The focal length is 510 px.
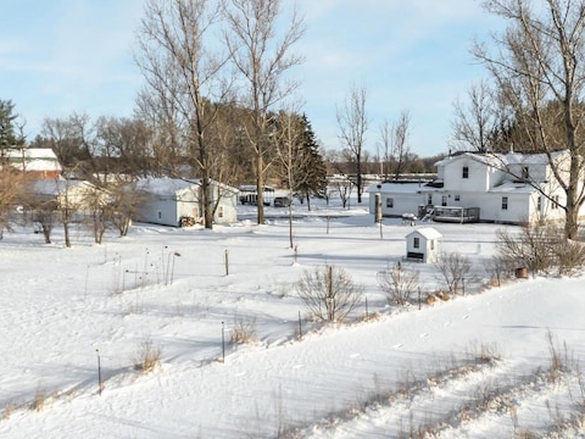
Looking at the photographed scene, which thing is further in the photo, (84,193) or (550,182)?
(550,182)

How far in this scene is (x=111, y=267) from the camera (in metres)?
18.4

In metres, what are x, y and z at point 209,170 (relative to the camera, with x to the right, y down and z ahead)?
(-5.40, -3.19, 33.27)

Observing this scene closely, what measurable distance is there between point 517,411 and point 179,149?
40318 millimetres

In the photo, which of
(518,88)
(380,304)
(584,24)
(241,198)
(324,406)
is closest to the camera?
(324,406)

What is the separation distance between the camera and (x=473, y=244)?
75.7 feet

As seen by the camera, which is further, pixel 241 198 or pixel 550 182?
pixel 241 198

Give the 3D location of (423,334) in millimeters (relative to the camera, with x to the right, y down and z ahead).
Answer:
(2721, 2392, 10631)

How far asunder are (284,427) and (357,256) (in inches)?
531

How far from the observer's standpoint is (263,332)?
35.5ft

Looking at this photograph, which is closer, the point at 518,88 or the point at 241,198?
the point at 518,88

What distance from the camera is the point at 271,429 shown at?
22.1 ft

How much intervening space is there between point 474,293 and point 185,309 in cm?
757

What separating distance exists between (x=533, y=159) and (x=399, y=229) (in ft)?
40.9

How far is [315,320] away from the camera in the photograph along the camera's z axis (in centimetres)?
1141

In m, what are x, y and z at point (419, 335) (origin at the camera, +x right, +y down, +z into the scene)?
(2.63, 2.40, 10.55)

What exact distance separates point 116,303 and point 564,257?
44.2ft

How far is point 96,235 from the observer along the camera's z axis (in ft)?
81.8

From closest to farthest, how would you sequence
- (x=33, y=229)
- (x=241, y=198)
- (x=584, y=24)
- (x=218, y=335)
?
(x=218, y=335) < (x=584, y=24) < (x=33, y=229) < (x=241, y=198)

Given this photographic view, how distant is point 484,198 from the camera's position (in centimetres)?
3506

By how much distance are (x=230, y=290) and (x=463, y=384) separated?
7.72 meters

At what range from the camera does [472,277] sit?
51.1 ft

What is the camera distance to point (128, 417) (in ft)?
23.3
